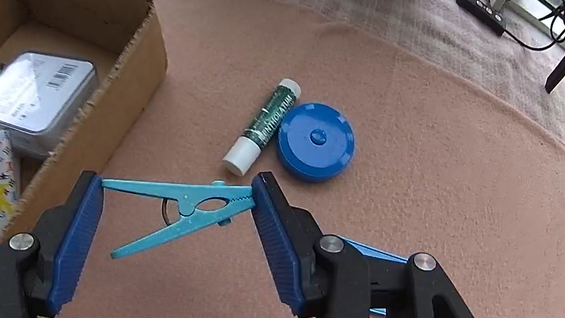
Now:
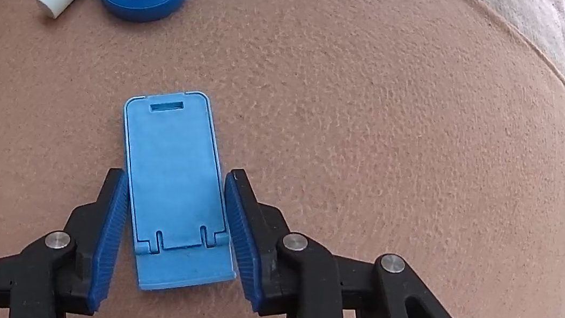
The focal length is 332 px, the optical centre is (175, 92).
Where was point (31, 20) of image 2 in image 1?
[212, 172]
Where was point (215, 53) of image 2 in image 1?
[371, 209]
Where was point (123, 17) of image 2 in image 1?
[302, 180]
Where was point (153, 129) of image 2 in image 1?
hidden
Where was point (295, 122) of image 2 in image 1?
hidden
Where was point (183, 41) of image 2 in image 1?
[348, 199]
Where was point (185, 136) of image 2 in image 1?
hidden
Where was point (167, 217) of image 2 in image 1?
out of view
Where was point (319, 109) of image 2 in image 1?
[434, 244]
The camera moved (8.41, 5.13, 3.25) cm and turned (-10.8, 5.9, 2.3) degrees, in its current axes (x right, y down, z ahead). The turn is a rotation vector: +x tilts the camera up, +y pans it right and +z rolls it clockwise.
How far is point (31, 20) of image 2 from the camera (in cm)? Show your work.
In image 1: (212, 172)
Lens distortion: too large to triangulate
Depth by eye ≈ 17.1 cm
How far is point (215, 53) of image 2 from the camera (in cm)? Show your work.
In image 1: (371, 209)
Lens distortion: too large to triangulate
Depth by eye ≈ 15.7 cm
